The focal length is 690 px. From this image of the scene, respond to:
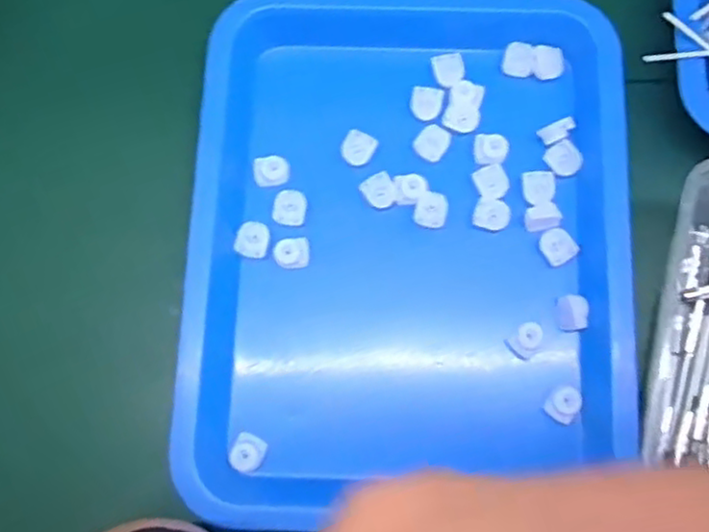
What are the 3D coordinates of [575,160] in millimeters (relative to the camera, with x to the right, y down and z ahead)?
(122, -59, 374)

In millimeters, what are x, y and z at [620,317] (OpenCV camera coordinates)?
(133, 26, 336)

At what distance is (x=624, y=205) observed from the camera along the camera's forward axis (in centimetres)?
34.8

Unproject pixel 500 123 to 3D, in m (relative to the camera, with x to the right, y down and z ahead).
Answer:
(0.082, -0.080, 0.382)

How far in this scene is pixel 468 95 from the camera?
387 millimetres

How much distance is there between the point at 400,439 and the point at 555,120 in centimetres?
19.6

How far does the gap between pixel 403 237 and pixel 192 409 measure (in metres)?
0.14

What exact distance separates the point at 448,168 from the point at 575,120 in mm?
77

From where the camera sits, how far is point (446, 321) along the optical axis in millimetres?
377

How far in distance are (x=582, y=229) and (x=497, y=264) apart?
50 millimetres

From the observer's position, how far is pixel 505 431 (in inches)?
14.25

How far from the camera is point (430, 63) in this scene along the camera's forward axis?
1.286ft

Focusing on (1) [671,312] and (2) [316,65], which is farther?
(2) [316,65]

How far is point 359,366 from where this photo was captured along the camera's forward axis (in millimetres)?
377

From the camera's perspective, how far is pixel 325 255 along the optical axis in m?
0.38

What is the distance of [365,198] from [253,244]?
2.58 inches

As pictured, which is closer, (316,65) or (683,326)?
(683,326)

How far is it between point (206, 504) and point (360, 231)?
157 mm

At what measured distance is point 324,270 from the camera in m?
0.38

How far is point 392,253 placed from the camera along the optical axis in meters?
0.38
